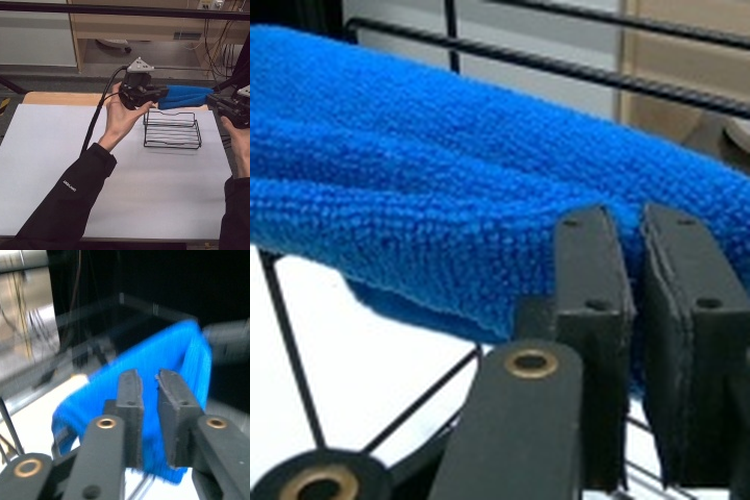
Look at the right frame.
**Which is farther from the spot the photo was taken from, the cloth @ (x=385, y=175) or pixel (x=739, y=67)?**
pixel (x=739, y=67)

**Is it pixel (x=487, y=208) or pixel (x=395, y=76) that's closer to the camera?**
pixel (x=487, y=208)

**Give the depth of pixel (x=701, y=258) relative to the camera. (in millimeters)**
86

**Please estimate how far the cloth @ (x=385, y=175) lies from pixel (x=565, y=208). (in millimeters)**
47

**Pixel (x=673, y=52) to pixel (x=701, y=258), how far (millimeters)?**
1434

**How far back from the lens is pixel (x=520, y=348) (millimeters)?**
71

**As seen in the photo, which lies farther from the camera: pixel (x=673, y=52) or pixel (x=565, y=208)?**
pixel (x=673, y=52)

